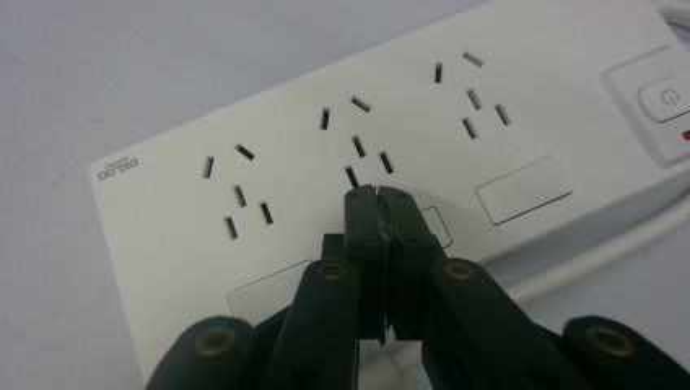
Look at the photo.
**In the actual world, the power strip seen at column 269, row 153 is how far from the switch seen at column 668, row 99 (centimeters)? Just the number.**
13.6

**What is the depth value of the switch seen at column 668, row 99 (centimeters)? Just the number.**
11.8

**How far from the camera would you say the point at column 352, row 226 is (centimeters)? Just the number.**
8.2

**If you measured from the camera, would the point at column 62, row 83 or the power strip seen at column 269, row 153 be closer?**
power strip seen at column 269, row 153

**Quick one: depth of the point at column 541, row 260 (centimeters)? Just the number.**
13.5

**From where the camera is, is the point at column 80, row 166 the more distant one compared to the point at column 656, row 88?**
Yes

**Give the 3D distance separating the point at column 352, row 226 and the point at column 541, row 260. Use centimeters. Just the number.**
9.3

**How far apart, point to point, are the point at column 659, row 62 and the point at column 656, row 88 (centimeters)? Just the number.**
1.1

